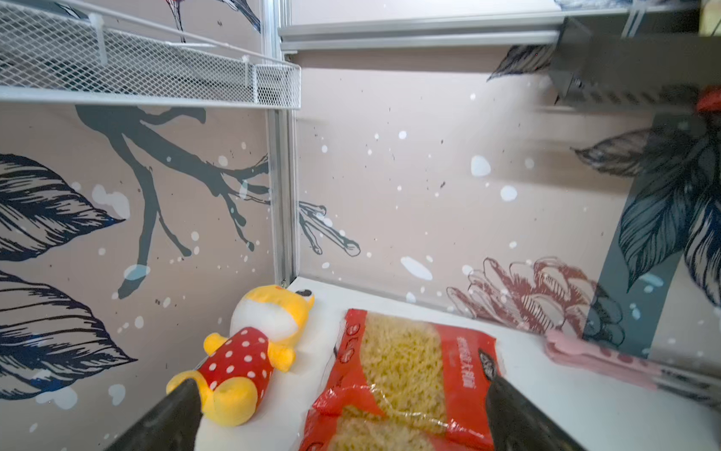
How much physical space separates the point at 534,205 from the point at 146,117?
55.0 cm

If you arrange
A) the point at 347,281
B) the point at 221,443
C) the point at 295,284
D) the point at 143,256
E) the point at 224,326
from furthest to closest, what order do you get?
the point at 347,281, the point at 295,284, the point at 224,326, the point at 143,256, the point at 221,443

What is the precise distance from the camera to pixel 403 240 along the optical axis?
0.55 metres

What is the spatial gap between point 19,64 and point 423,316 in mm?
520

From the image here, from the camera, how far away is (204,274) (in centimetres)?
42.3

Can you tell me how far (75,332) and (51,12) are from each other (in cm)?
26.9

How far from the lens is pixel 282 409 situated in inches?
13.06

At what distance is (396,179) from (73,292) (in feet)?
1.49

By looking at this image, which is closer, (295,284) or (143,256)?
(143,256)

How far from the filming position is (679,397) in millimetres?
400

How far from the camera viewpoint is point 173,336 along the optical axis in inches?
15.04

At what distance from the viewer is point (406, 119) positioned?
487mm

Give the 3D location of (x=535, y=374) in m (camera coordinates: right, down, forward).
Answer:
(0.239, 0.191, 0.413)

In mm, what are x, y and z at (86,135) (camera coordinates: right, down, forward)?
(-262, -80, 257)

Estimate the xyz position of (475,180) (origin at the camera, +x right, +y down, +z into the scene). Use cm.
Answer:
(18.9, -7.0, 48.9)

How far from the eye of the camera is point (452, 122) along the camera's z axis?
471 millimetres

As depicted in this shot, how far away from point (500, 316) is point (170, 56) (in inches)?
23.70

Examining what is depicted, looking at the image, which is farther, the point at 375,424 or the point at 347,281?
the point at 347,281

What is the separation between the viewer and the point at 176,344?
38.9cm

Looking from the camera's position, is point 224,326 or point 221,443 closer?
point 221,443

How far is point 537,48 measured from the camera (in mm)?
412

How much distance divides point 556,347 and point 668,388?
14.0 centimetres

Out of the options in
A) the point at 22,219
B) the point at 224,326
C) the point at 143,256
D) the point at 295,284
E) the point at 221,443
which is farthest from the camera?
the point at 295,284
